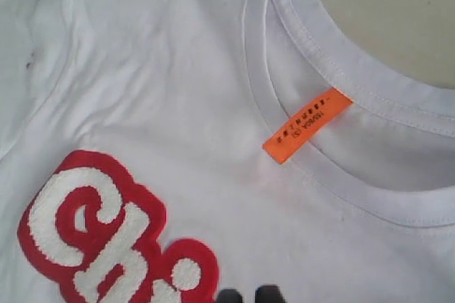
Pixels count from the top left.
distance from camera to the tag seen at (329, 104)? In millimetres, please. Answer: Its depth is about 241 millimetres.
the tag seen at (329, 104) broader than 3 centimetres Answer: No
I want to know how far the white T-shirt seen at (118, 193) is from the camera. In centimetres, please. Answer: The depth is 29 centimetres.
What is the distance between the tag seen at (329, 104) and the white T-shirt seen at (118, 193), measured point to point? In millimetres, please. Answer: About 141 millimetres, straight-line.
